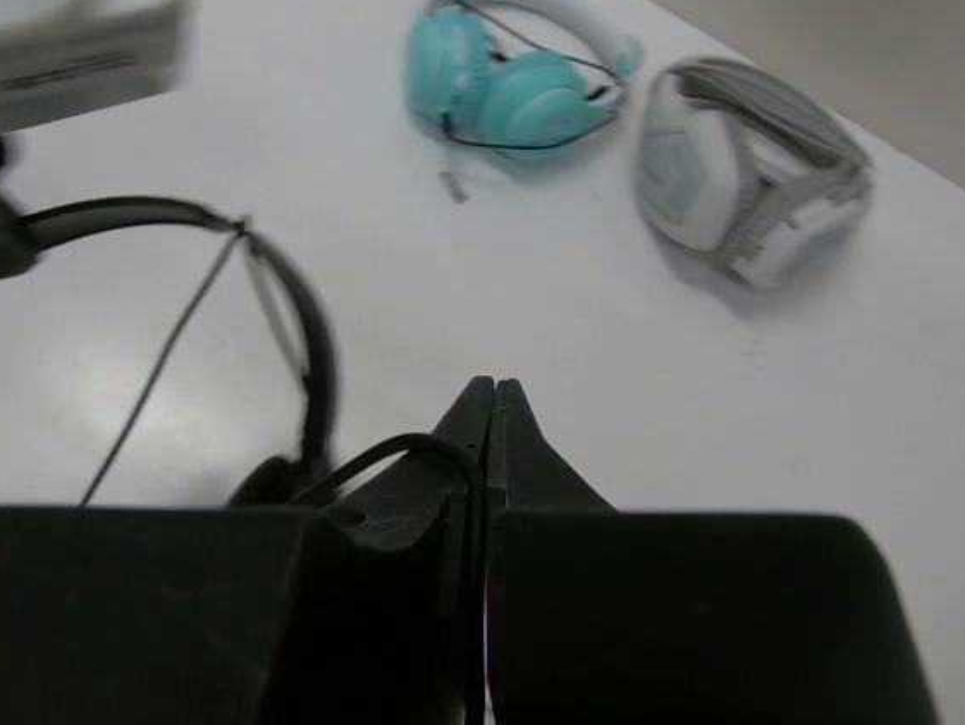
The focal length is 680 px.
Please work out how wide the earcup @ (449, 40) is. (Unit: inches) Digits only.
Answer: 2.4
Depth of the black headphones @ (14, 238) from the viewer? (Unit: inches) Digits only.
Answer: 8.0
